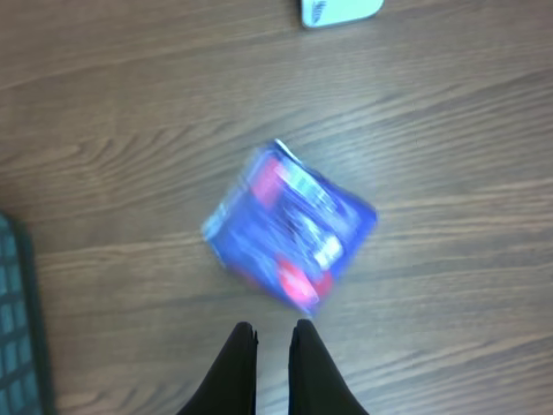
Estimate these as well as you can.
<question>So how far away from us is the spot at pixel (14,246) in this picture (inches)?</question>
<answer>Somewhere near 14.9 inches.</answer>
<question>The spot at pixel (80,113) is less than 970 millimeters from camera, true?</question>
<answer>yes</answer>
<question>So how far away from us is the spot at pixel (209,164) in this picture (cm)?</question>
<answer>That's 42.5 centimeters.</answer>
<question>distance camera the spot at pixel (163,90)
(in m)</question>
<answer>Its depth is about 0.432 meters.</answer>
